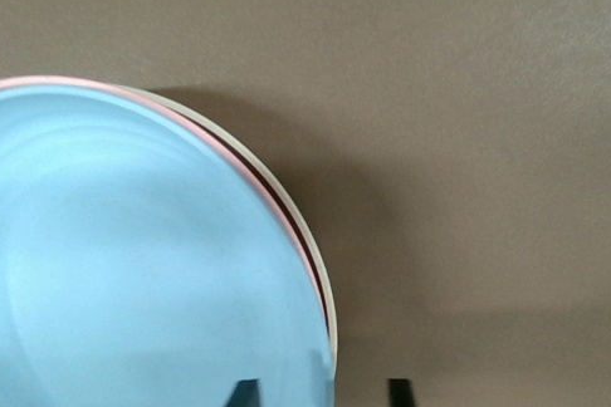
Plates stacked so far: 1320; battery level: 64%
How far ahead along the tool axis is the blue plate @ (x=113, y=302) from the TCP? Use a full sentence.

Measured along the approach axis, the fingertips are short of the blue plate @ (x=113, y=302) by 5.0 centimetres.

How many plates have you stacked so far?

1320 plates

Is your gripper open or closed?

It's open.

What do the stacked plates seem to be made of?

They seem to be made of plastic.

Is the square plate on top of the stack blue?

It's blue, but round, not square.

